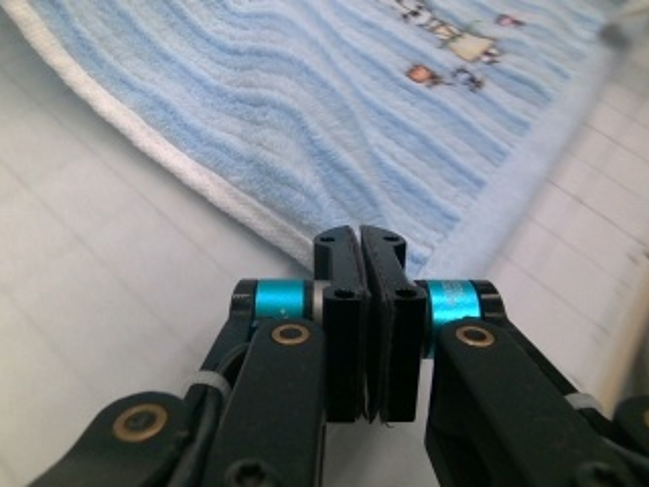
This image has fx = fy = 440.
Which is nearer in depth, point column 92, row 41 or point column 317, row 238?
point column 317, row 238
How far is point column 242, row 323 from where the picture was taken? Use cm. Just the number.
8.0
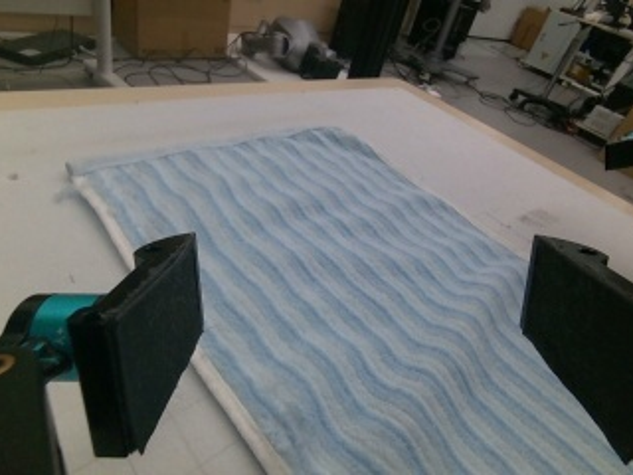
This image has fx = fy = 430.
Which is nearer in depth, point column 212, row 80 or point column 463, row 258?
point column 463, row 258
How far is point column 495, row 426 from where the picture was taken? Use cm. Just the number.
21.0
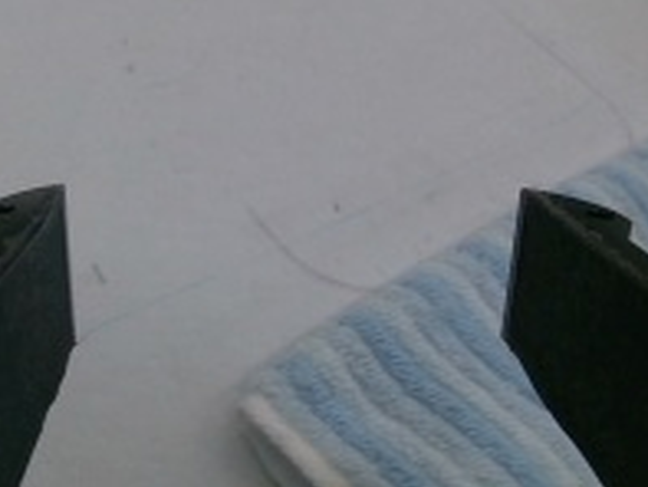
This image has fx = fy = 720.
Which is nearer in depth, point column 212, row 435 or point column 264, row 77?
point column 212, row 435
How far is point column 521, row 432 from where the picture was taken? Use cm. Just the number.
16.7
